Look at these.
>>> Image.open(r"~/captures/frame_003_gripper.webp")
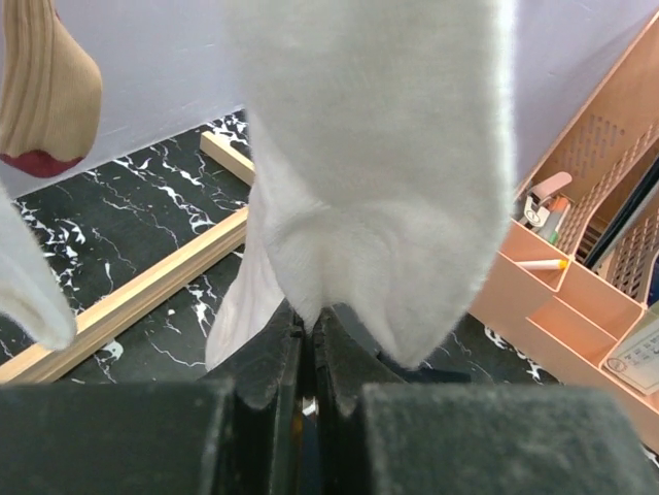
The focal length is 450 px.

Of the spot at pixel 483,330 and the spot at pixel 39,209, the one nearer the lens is the spot at pixel 39,209.
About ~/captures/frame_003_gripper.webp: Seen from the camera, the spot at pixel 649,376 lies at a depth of 44 centimeters.
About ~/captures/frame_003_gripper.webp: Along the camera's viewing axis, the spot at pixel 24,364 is 29 centimeters out.
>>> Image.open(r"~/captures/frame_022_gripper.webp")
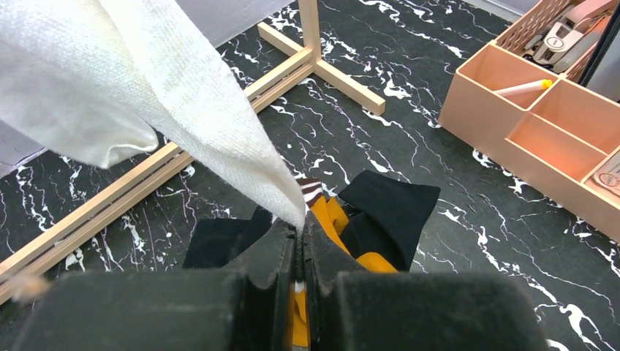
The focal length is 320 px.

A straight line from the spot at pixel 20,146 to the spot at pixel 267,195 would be 53 centimeters long.
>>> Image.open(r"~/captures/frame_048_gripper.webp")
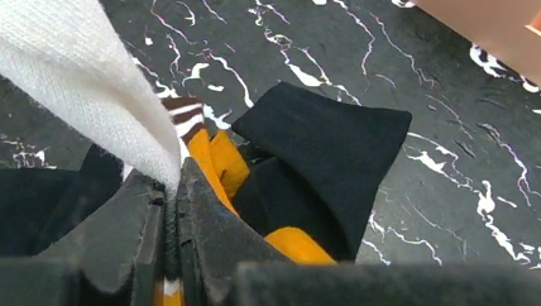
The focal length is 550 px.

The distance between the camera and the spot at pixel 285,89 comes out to 38 centimeters.
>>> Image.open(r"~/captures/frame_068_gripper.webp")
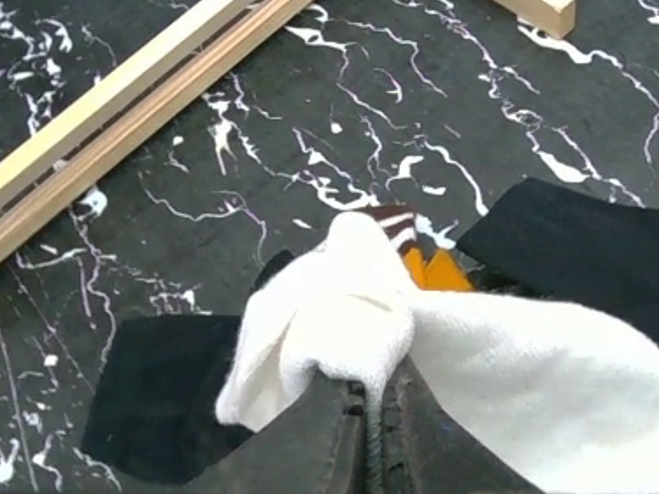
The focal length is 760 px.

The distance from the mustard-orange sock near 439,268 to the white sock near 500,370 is 16 centimeters.
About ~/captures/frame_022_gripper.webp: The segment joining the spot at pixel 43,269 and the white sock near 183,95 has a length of 41 centimeters.
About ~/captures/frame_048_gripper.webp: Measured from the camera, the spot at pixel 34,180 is 36 centimeters away.
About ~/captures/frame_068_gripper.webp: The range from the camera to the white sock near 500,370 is 15 centimeters.
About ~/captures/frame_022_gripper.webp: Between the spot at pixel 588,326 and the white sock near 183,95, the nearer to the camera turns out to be the white sock near 183,95.
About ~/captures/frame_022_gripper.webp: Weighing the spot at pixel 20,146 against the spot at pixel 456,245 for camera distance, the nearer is the spot at pixel 456,245.
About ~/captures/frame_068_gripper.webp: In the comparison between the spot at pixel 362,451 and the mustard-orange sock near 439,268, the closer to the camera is the spot at pixel 362,451.
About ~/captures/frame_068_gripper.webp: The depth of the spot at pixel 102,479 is 36 centimeters.
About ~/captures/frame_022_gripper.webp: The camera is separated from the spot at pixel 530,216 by 35 centimeters.
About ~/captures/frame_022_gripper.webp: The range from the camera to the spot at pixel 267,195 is 11 centimeters.
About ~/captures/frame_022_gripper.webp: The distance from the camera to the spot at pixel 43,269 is 37 centimeters.
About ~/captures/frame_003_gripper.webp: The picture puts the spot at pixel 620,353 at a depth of 44 centimeters.
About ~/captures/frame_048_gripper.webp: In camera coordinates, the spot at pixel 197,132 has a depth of 33 centimeters.
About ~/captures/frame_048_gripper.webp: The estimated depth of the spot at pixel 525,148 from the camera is 38 centimeters.
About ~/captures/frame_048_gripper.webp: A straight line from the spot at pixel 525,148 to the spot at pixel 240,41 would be 20 centimeters long.
